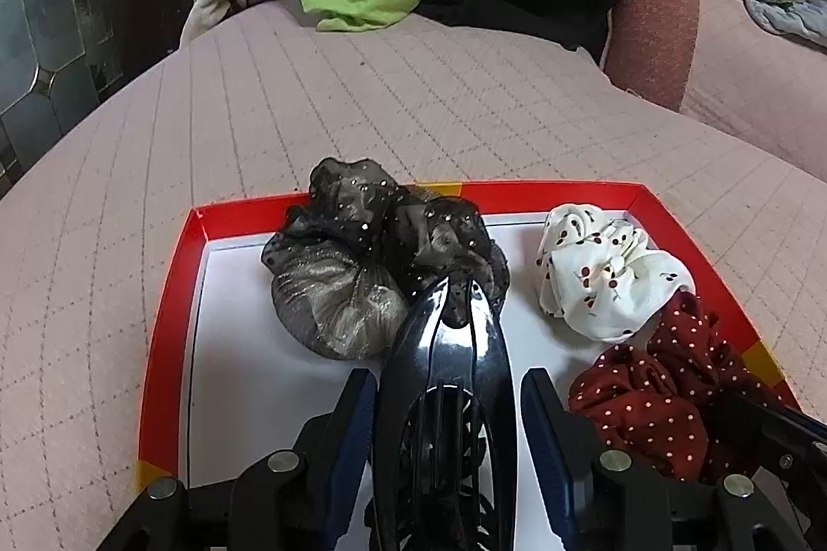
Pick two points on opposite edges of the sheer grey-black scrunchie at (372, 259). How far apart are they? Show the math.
Real size ~ 6.9 cm
Edges: (346, 361), (420, 189)
Size in pixels = sqrt((420 - 346)**2 + (361 - 189)**2) = 187 px
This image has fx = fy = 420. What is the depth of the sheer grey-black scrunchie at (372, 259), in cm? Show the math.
Depth = focal length * real size / size in pixels = 420 * 6.9 / 187 = 15.5 cm
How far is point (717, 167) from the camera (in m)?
0.355
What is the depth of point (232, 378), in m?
0.151
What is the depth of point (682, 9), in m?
0.402
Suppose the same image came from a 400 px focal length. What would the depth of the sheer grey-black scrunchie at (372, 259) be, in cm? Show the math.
Depth = focal length * real size / size in pixels = 400 * 6.9 / 187 = 14.8 cm
